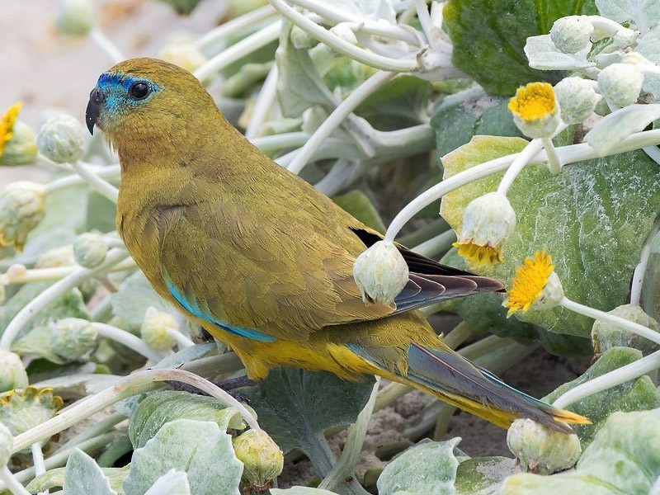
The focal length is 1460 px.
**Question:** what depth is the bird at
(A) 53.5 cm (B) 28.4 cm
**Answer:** (A)

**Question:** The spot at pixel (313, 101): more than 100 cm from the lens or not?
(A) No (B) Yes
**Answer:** (A)

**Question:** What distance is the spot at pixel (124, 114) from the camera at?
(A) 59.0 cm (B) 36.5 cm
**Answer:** (A)

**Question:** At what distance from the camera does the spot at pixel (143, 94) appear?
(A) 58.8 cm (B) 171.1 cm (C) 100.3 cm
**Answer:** (A)

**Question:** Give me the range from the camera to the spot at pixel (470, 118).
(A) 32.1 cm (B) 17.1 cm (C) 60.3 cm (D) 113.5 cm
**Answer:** (C)

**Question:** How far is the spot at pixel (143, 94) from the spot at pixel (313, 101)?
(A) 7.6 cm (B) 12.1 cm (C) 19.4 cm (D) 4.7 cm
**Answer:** (A)

